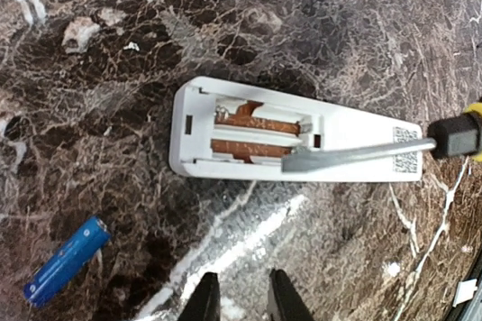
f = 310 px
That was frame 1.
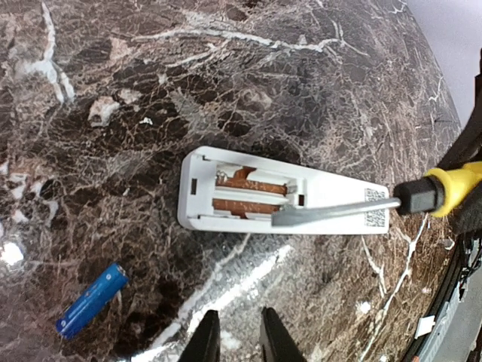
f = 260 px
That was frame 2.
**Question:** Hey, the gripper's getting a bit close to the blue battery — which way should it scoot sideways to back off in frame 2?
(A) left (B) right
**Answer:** B

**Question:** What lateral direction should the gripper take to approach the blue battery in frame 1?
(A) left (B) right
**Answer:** A

